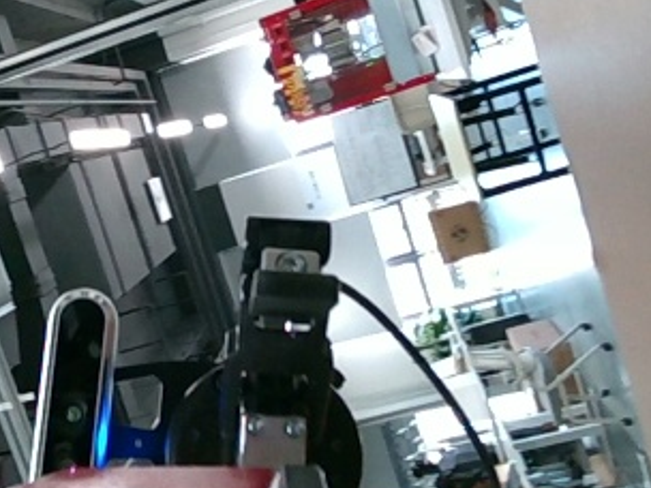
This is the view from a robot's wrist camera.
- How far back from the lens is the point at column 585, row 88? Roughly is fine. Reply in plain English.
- Estimated at 128 cm.
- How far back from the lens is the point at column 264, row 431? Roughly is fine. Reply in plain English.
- Estimated at 27 cm.
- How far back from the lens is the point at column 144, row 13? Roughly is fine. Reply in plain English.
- Estimated at 144 cm.
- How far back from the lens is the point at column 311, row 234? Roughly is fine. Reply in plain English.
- Estimated at 33 cm.
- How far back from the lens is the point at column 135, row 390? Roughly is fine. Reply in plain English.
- Estimated at 31 cm.
